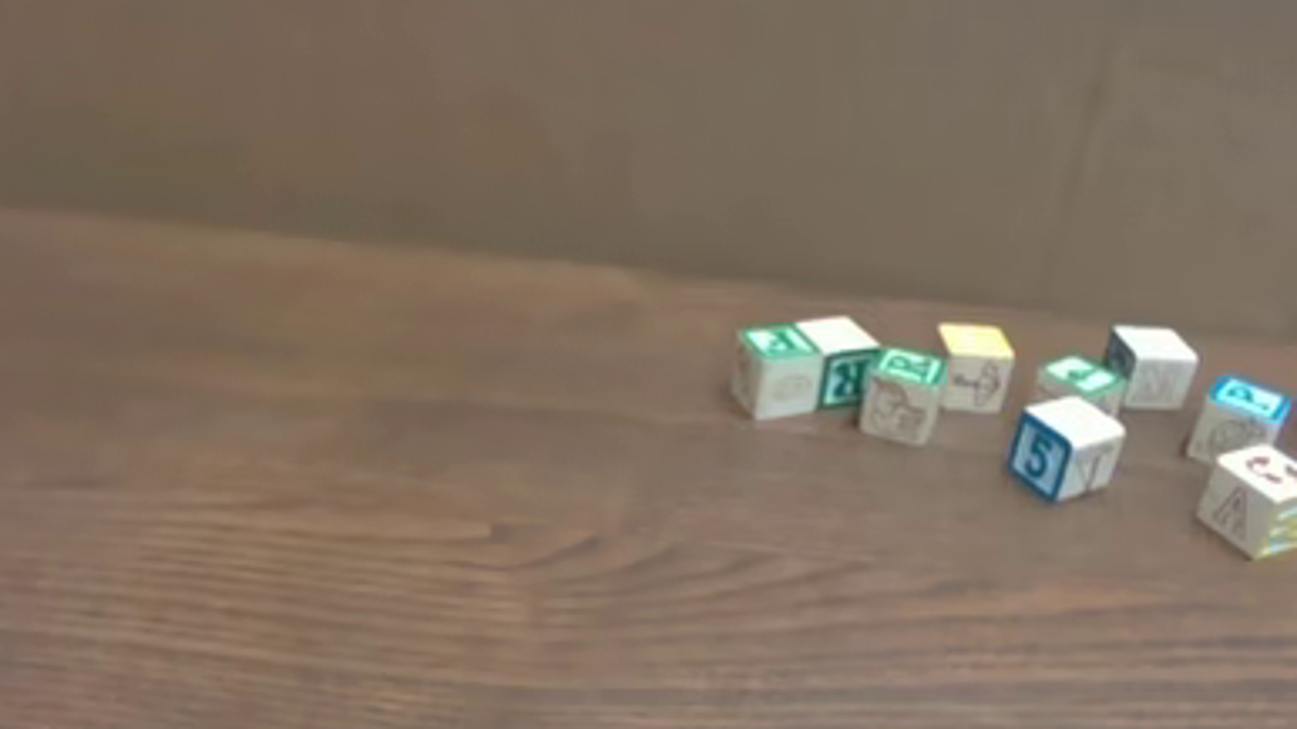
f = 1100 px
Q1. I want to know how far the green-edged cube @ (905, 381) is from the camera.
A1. About 46.6 centimetres

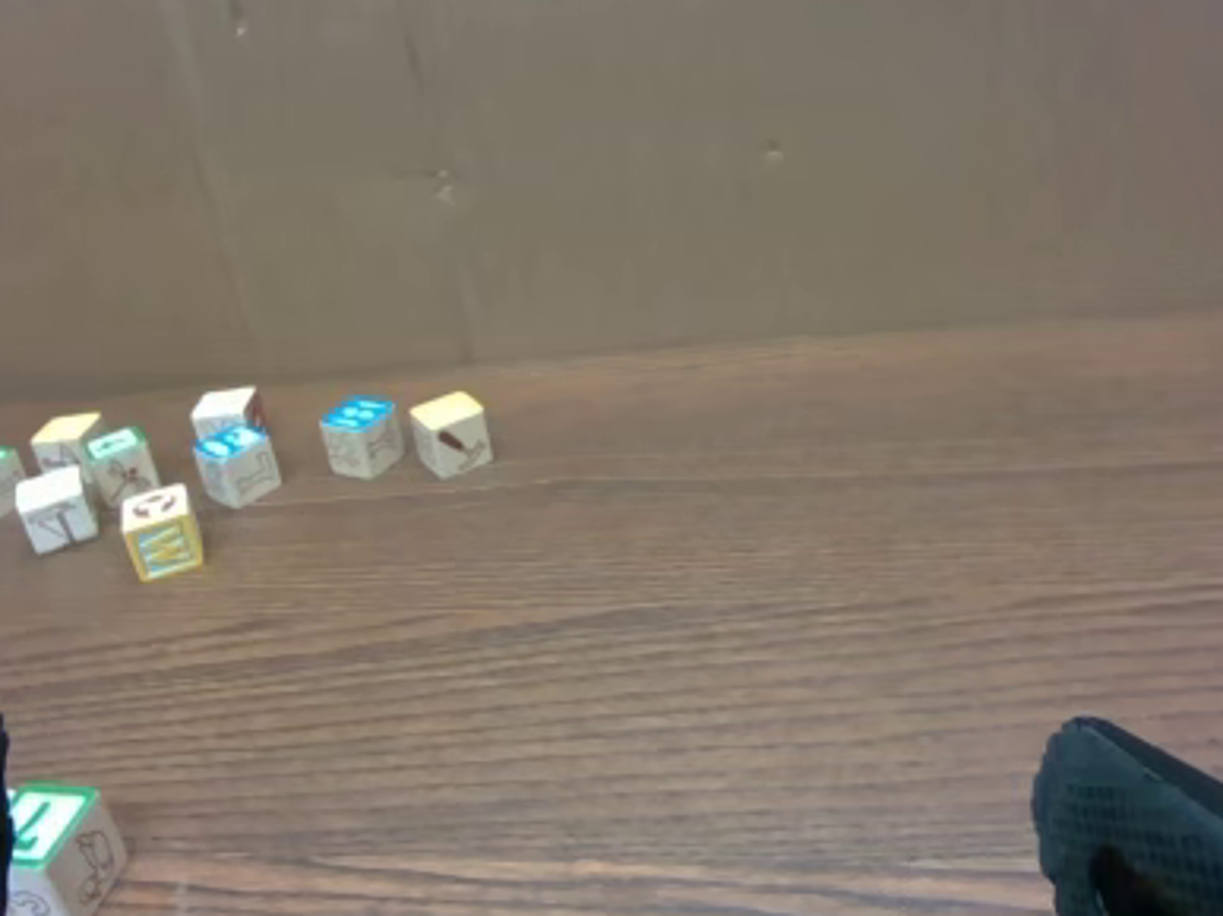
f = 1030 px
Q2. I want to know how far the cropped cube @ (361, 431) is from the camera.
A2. About 53.0 centimetres

